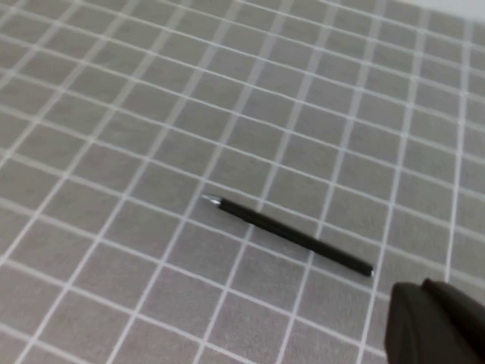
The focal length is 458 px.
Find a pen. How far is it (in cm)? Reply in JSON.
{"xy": [291, 236], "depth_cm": 39.7}
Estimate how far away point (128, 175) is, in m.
0.411
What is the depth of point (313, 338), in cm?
35.3
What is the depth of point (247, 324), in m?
0.351
